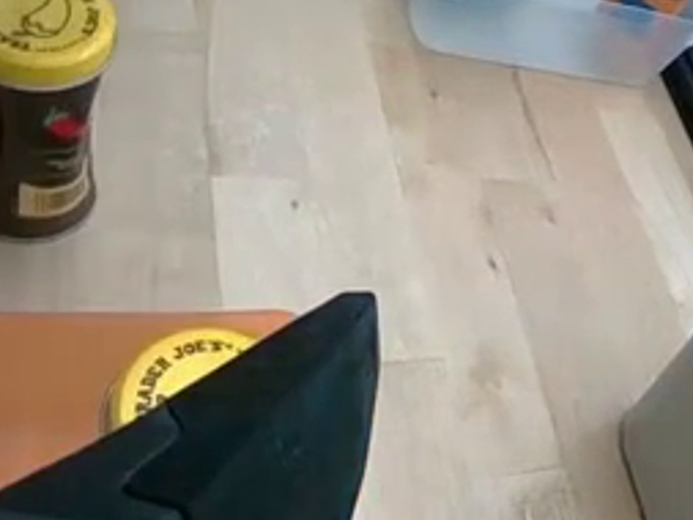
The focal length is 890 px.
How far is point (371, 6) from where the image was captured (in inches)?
20.51

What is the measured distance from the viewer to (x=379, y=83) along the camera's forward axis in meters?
0.489

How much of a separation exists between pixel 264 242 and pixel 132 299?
6.2 centimetres

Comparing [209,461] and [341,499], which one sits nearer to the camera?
[209,461]

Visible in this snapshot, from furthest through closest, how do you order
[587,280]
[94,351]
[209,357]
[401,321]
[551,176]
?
[551,176], [587,280], [401,321], [94,351], [209,357]

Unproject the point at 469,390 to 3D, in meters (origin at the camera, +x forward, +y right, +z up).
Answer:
(0.402, 0.056, -0.058)

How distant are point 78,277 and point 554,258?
0.738 feet

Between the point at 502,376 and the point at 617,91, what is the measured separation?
0.755 feet

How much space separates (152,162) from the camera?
0.422 metres

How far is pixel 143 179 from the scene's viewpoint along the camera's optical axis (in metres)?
0.417

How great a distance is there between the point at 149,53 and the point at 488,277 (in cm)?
20.1

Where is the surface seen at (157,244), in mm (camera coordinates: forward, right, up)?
(401, -78, 8)

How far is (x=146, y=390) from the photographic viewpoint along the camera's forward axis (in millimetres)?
249

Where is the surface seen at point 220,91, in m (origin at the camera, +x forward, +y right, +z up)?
(0.456, -0.061, 0.085)

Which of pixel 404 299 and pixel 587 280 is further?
pixel 587 280

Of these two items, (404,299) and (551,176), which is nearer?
(404,299)

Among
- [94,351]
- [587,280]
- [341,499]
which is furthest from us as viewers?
[587,280]

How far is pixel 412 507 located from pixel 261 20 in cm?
27.0

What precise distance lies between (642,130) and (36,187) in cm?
34.7

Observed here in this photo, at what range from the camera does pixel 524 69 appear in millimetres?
529

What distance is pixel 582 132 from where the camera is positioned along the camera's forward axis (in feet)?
1.681

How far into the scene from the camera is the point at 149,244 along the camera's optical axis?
0.400 m

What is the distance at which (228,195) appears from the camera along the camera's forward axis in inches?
16.69
